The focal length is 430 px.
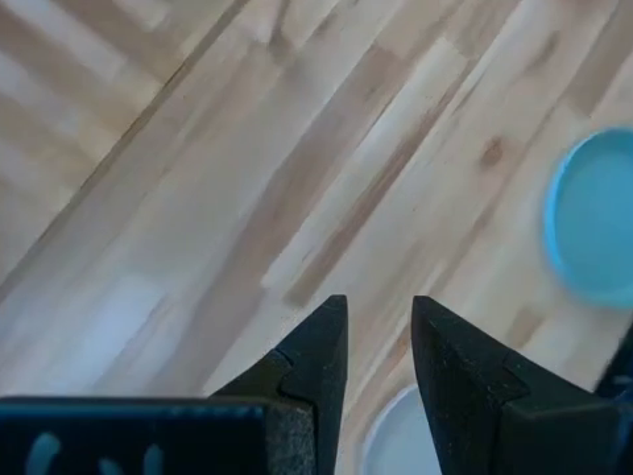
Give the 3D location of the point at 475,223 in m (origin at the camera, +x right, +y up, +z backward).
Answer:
(0.153, 0.013, -0.400)

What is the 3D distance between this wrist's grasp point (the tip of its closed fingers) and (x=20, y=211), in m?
0.15

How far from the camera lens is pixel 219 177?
1.145ft

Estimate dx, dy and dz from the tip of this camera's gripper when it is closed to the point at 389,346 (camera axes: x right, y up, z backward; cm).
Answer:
(4.9, -7.9, -27.8)

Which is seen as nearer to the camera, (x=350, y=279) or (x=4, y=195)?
(x=4, y=195)

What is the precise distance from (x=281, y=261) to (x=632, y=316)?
39.4 cm

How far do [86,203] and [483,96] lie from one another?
1.162 feet

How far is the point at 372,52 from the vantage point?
0.37 meters

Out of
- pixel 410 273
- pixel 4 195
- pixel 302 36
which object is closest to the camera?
pixel 4 195

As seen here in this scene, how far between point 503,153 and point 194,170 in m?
0.28

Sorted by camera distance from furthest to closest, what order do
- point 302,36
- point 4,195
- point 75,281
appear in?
1. point 302,36
2. point 75,281
3. point 4,195

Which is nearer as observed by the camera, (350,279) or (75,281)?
(75,281)

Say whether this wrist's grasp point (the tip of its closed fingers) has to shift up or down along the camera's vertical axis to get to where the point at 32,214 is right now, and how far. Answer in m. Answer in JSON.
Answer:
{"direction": "up", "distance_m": 0.029}

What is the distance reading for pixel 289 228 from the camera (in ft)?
1.19

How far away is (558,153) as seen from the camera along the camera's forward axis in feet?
1.37

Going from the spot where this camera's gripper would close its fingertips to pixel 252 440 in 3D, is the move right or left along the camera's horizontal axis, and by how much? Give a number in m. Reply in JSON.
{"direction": "left", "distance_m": 0.023}

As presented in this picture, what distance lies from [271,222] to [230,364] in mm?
122

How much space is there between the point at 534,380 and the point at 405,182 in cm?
33.3

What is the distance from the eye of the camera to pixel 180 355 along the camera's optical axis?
0.35 metres

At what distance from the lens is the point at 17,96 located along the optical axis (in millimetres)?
168

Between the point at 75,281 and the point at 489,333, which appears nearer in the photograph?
the point at 75,281

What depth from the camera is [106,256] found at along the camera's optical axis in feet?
1.09

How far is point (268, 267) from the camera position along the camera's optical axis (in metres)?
0.36

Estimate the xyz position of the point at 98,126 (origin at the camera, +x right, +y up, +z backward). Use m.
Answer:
(-0.086, 0.044, -0.174)

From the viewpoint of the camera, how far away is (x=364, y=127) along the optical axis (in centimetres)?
37.3

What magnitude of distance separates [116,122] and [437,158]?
28.8 cm

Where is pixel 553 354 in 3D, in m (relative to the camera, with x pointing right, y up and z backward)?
(0.247, -0.122, -0.426)
